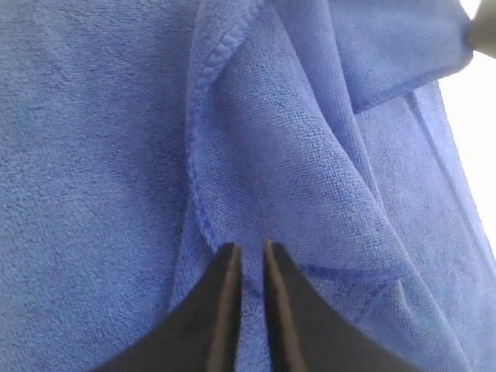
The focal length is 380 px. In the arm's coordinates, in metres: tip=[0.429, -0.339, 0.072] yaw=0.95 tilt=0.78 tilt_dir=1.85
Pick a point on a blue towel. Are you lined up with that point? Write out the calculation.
Blue towel: pixel (173, 129)
Going straight down, the gripper lands at: (208, 267)
Offset right in the image ≈ -0.016 m
Offset up in the image ≈ 0.053 m
Image right, in the arm's axes = (cos(yaw), sin(yaw)) = (cos(0.95), sin(0.95)) = (0.582, 0.813)
Image up, in the arm's axes = (-sin(yaw), cos(yaw)) = (-0.813, 0.582)
Move = offset right × image right + offset up × image up = -0.016 × (0.582, 0.813) + 0.053 × (-0.813, 0.582) = (-0.052, 0.018) m
Target = tip + move = (0.429, -0.339) + (-0.052, 0.018) = (0.377, -0.321) m
Distance to move = √((-0.052)² + 0.018²) = 0.055 m
Lined up (within 0.02 m)? 0.055 ≥ 0.02, so no
